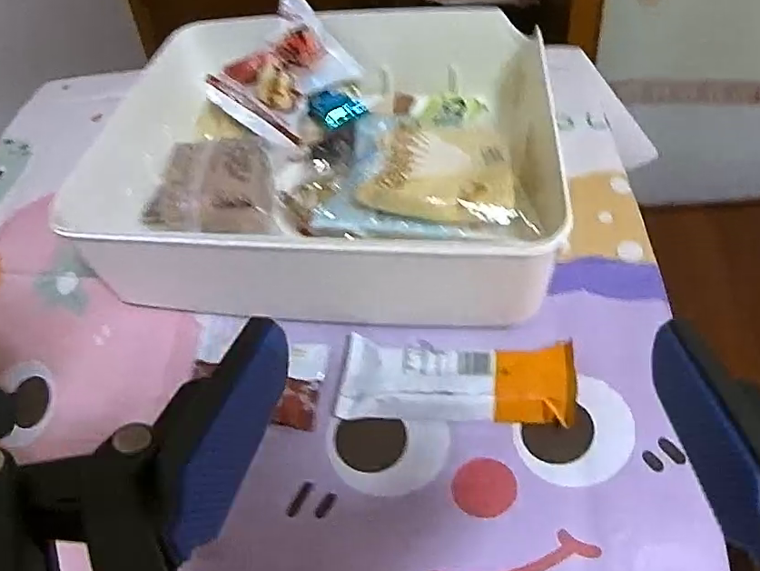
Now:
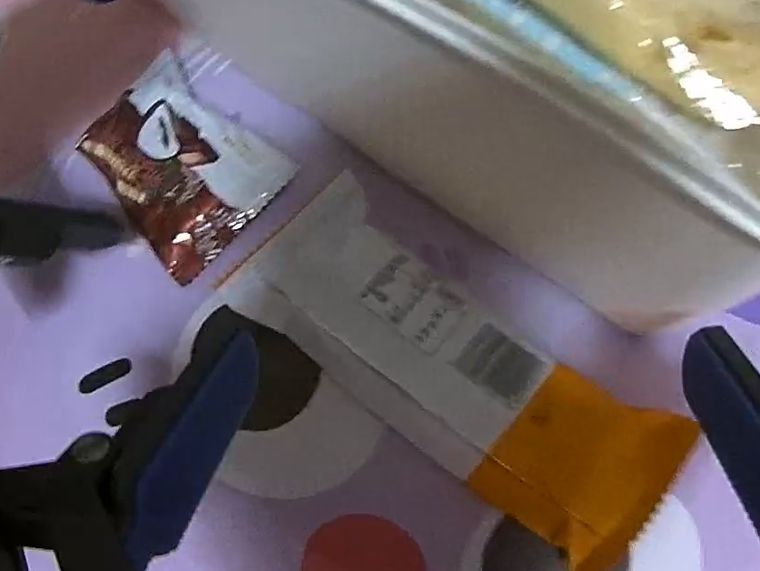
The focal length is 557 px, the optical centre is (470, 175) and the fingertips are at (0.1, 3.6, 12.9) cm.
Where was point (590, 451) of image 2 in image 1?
[535, 374]
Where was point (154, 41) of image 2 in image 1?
[181, 328]
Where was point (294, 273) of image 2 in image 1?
[367, 383]
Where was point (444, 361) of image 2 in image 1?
[453, 374]
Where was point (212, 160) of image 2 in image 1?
[288, 365]
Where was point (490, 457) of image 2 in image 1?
[497, 400]
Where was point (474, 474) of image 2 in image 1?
[495, 413]
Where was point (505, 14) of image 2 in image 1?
[388, 227]
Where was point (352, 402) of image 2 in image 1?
[426, 421]
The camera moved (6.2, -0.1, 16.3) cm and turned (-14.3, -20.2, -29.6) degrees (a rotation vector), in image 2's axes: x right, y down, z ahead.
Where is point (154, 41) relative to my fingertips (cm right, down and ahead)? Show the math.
Same point in image 1: (181, 328)
Lens distortion: large, but it has little effect on this depth
Without the rotation = (181, 328) rotated by (14.3, 20.2, 29.6) degrees = (395, 85)
Shift in x = 395 - 154 = 241 px
Pixels from centre = 395 - 470 = -75 px
Depth = (focal length · move right - pixels from centre · move ahead) / shift = (557 · 6.2 - (-75) · 16.3) / 241 = (3453.4 - (-1222.5)) / 241 = 4675.9 / 241 = 19.4 cm
Right of the camera ≈ -12.7 cm
Down from the camera ≈ -5.4 cm
From the fingertips = (right, down, depth) - fingertips = (-12.7, -5.4, 19.4) - (0.1, 3.6, 12.9) = (-12.8, -9.0, 6.5) cm
Between the fingers? no
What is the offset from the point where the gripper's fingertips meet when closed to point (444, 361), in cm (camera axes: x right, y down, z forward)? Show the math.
Same point in image 1: (453, 374)
Lens distortion: too large to triangulate
Depth by eye ≈ 12.9 cm
Right of the camera ≈ -0.6 cm
Down from the camera ≈ 4.5 cm
From the fingertips = (right, down, depth) - fingertips = (-0.6, 4.5, 12.9) - (0.1, 3.6, 12.9) = (-0.7, 0.9, 0.0) cm
Between the fingers? yes
